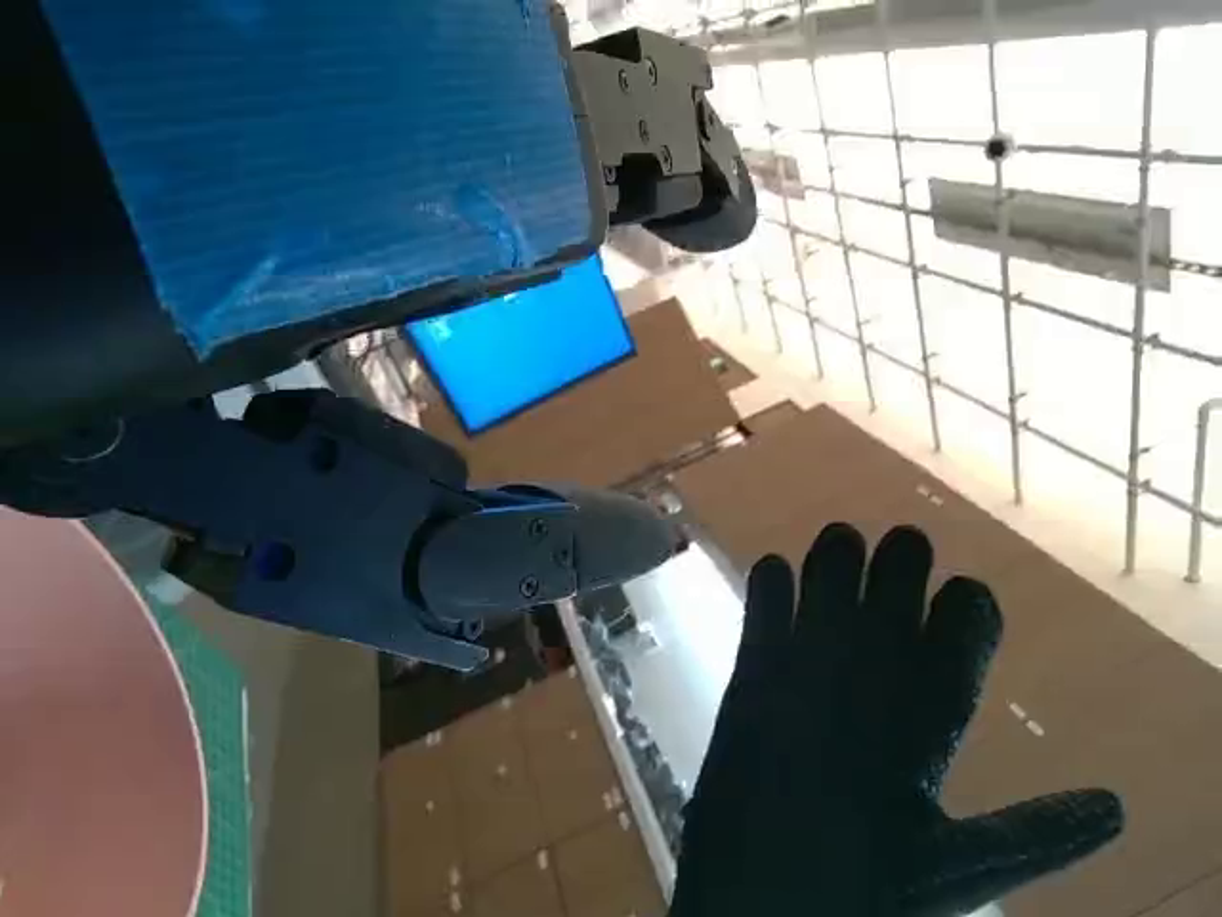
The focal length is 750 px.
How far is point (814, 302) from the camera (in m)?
4.842
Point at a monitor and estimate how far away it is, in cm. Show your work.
Position in the image: (503, 354)
Endpoints: (436, 381), (617, 304)
Size in pixels = sqrt((617 - 436)^2 + (381 - 304)^2) = 197 px
Physical size ≈ 36.4 cm
Depth = focal length * physical size / size in pixels = 750 * 36.4 / 197 = 138.6 cm
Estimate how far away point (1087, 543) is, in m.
3.097
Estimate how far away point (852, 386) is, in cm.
466.9
